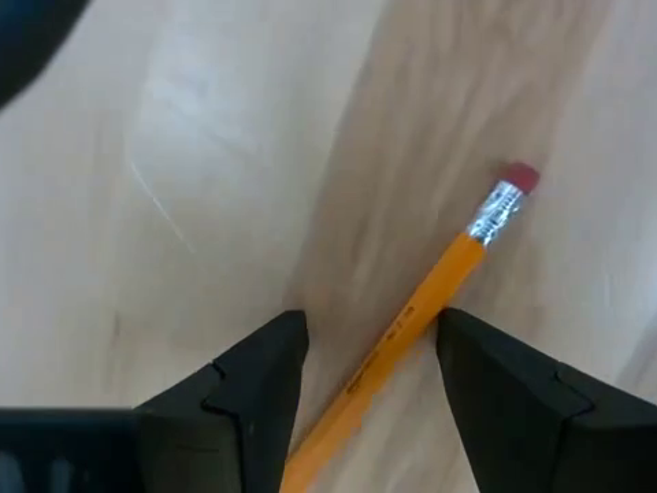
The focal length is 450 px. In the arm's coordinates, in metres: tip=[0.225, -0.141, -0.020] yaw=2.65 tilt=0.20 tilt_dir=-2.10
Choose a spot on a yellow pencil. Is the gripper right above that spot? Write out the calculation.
Yellow pencil: pixel (438, 280)
Where the gripper would land: (372, 328)
Error right in the picture ≈ 0.013 m
Error up in the picture ≈ 0.014 m
Picture right, in the arm's axes = (cos(yaw), sin(yaw)) = (cos(2.65), sin(2.65)) = (-0.882, 0.472)
Picture up, in the arm's axes = (-sin(yaw), cos(yaw)) = (-0.472, -0.882)
Move = error right · picture right + error up · picture up = 0.013 · (-0.882, 0.472) + 0.014 · (-0.472, -0.882) = (-0.018, -0.006) m
New position = tip + move = (0.225, -0.141) + (-0.018, -0.006) = (0.207, -0.147) m
Distance to move = √((-0.018)² + (-0.006)²) = 0.019 m
Lined up (within 0.02 m)? 0.019 < 0.02, so yes
